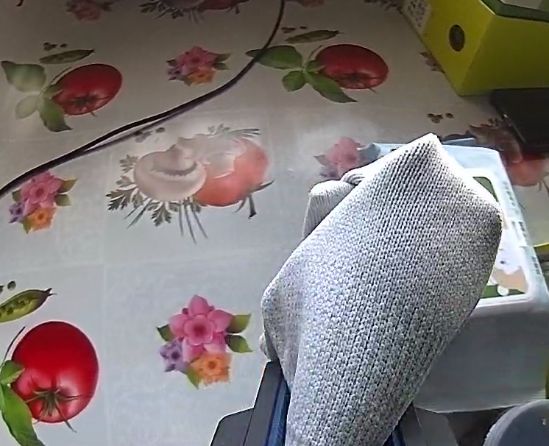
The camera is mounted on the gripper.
camera-nearest of point (126, 320) and point (448, 208)	Point (448, 208).
point (119, 119) depth	36.6 cm.
sensor-to-point (163, 159) distance	34.4 cm.
